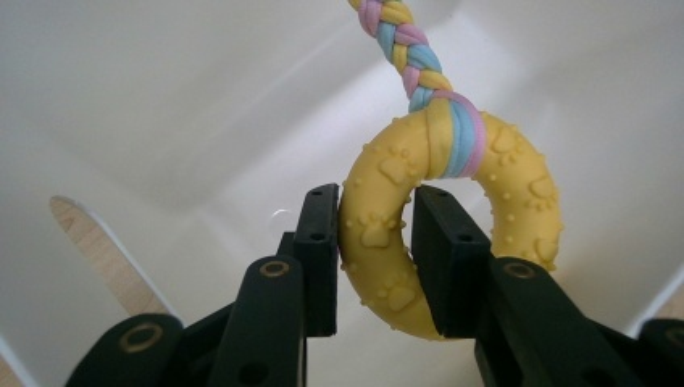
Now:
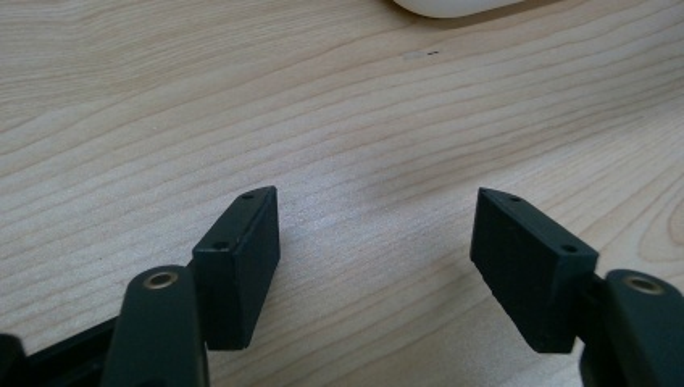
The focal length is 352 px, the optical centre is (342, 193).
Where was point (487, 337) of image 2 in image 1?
out of view
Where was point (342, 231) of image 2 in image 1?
out of view
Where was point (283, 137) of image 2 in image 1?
out of view
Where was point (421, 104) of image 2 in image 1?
out of view
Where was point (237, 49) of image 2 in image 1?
out of view
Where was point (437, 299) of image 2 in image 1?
out of view
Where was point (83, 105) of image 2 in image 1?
out of view
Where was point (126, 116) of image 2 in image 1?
out of view
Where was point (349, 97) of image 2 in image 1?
out of view
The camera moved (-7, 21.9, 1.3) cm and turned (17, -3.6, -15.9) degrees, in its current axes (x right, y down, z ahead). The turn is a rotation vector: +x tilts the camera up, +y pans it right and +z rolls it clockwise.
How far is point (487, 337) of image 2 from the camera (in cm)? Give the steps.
In image 1: out of view, so can't triangulate
Depth ≈ 10.1 cm
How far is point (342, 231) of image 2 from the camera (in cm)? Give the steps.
In image 1: out of view, so can't triangulate
Depth ≈ 11.2 cm
